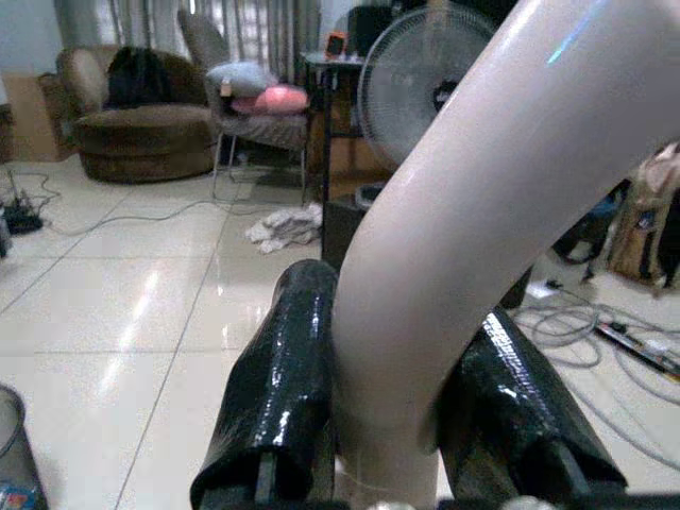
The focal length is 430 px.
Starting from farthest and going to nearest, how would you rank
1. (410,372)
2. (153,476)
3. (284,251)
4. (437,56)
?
(284,251), (437,56), (153,476), (410,372)

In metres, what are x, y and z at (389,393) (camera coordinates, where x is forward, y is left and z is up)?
(0.063, -0.007, -0.021)

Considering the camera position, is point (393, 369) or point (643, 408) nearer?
point (393, 369)

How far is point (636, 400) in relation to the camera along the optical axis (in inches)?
37.86

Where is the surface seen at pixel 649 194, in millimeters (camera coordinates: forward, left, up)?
(1342, -959, 168)

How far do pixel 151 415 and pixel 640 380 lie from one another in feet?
3.62

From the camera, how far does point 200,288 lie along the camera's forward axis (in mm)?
1299

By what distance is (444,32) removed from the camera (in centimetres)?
102.9

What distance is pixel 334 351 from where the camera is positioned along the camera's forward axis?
0.07 meters

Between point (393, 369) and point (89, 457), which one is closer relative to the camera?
point (393, 369)

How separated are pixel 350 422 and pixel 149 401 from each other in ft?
3.24

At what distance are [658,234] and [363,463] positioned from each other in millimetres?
1611

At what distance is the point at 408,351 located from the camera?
0.06 meters

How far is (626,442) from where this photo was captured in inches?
34.02

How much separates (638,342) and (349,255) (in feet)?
4.32

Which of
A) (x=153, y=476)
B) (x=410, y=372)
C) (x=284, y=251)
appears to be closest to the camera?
(x=410, y=372)

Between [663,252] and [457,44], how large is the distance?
0.95 m

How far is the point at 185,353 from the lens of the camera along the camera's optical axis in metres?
1.04

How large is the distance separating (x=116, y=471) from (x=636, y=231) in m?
1.55

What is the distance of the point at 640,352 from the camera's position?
1084 mm

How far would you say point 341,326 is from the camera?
0.07 meters

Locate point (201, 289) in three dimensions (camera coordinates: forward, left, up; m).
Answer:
(1.293, 0.421, -0.122)

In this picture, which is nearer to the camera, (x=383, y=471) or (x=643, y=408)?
(x=383, y=471)
